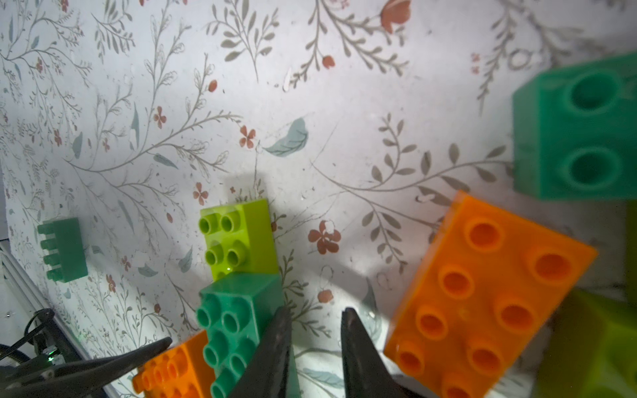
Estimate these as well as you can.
How much distance separates the camera from the spot at pixel <361, 316>, in centimeters?
Answer: 10.9 centimetres
Distance from camera to the spot at pixel <488, 162>: does it exceed 4 centimetres?
Answer: yes
What's the as-the-crow-flies distance from the spot at pixel <258, 96> to the spot at pixel <483, 206>, in centimeters?
Answer: 11.1 centimetres
Based on this photo, what's the distance between the spot at pixel <488, 162> and the spot at pixel <361, 316>, in centimeters?
Answer: 8.3 centimetres
